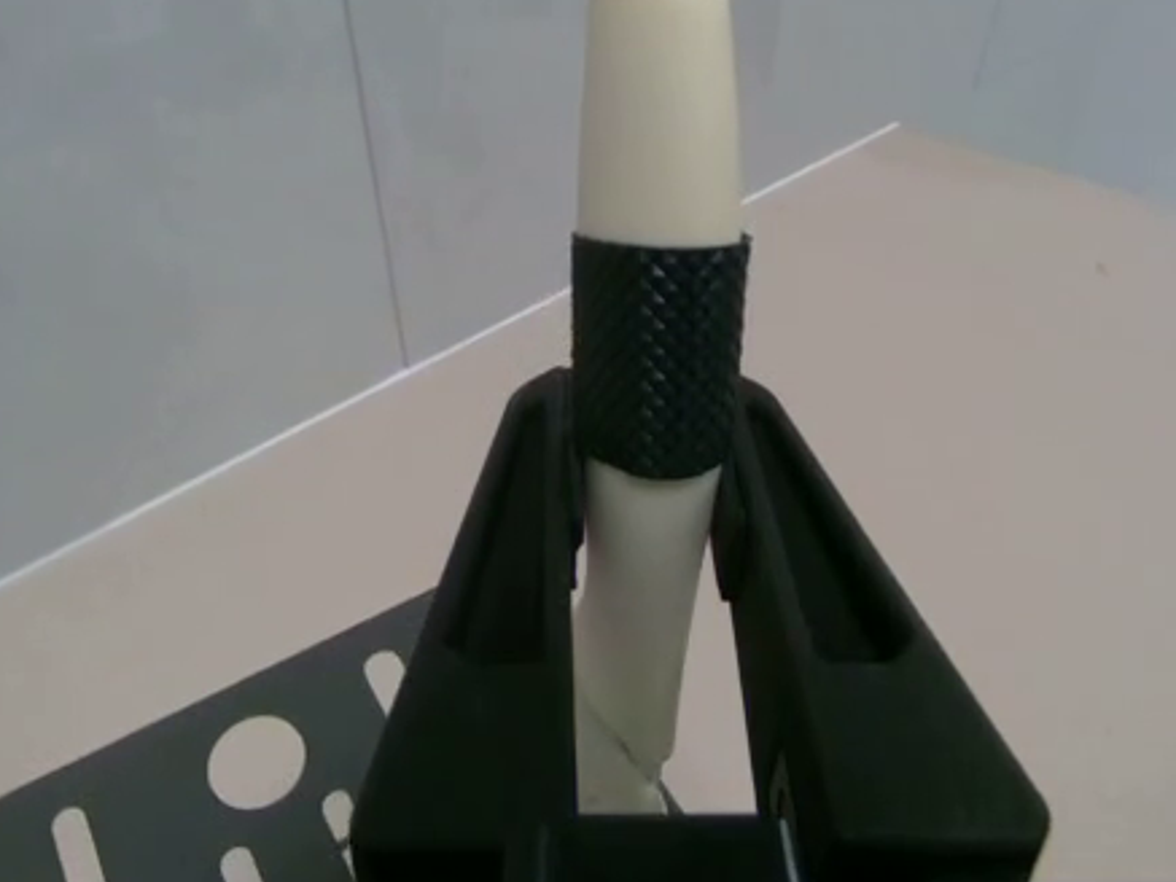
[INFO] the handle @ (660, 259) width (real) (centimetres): 2.0
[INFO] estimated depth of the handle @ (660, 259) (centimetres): 10.0
